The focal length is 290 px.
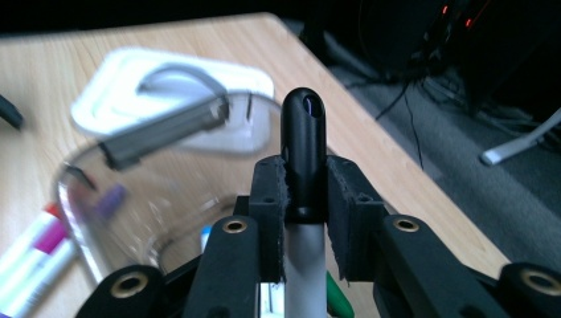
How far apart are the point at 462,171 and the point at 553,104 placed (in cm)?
83.4

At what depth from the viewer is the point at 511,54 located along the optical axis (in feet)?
4.582

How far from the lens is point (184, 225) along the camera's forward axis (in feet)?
0.957

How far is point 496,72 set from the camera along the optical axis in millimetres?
1453

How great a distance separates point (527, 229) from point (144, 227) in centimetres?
157.6

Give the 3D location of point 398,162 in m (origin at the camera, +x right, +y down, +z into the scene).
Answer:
(0.168, 0.005, 0.406)

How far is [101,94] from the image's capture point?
363mm

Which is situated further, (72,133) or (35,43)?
(35,43)

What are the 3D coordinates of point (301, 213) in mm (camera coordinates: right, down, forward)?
(7, 19, 98)

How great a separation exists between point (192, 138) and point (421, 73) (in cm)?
186.0

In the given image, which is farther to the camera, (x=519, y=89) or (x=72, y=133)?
(x=519, y=89)

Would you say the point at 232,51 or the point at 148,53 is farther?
the point at 232,51

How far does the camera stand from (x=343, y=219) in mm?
80

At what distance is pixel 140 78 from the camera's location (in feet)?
1.267

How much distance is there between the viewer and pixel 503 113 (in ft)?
5.713

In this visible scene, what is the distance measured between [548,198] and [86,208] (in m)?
1.885

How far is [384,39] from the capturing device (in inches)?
59.49
